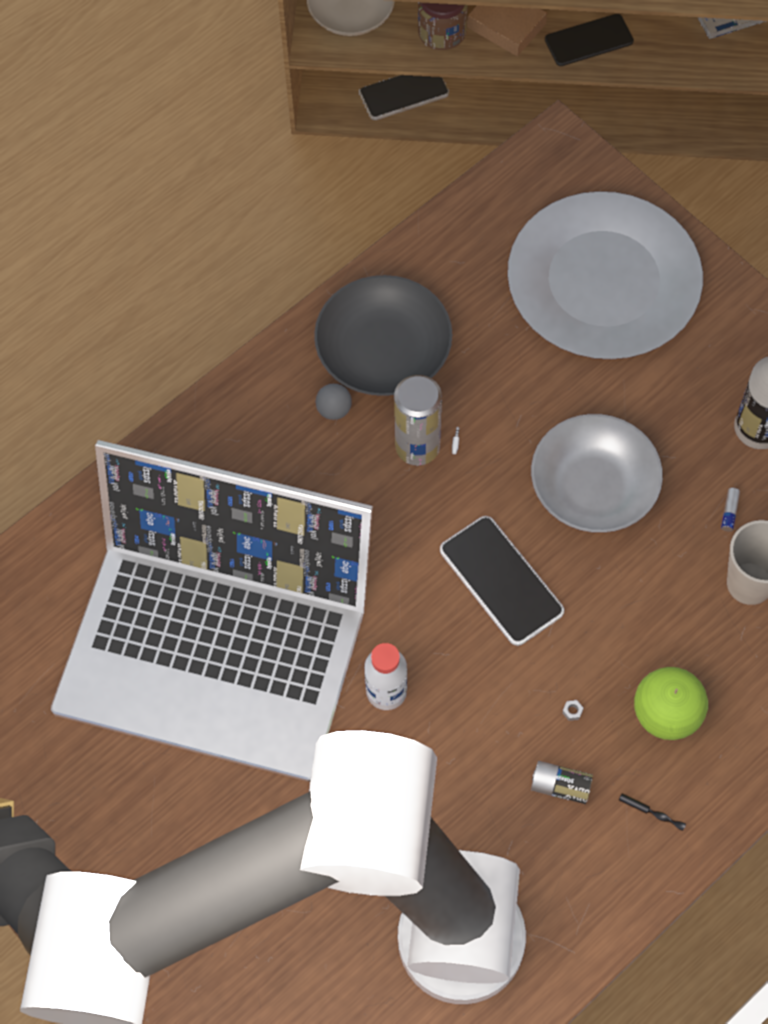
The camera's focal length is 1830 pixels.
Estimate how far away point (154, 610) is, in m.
2.076
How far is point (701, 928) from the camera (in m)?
2.667
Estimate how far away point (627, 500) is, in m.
2.131
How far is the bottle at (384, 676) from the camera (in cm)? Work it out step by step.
True size ≈ 4.4 cm
Opposite edges: (365, 676), (406, 676)
Apparent size = 406 - 365 = 41 px
Distance from the camera = focal length · true size / apparent size = 1830 · 4.4 / 41 = 196.4 cm
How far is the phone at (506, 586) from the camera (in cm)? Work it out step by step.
True size ≈ 15.1 cm
Opposite edges: (462, 530), (541, 630)
Apparent size = √((541 - 462)² + (630 - 530)²) = 127 px
Distance from the camera = focal length · true size / apparent size = 1830 · 15.1 / 127 = 217.6 cm
